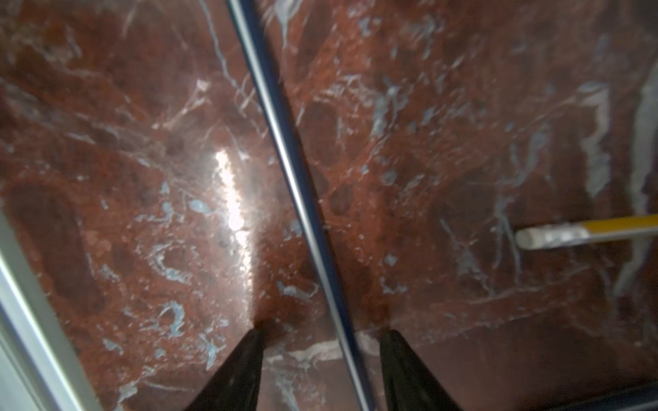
Question: Can you tell how far the yellow pencil is from the camera? (Unit: cm) Answer in JSON.
Answer: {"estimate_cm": 8.1}

Question: Tell me which way, left or right, the TCP should go for the yellow pencil. Answer in JSON.
Answer: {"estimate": "right"}

Question: How big a vertical shift, in the gripper's own frame, aims the gripper at the yellow pencil? (Unit: cm) Answer in JSON. Positive means down.
Answer: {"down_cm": -4.2}

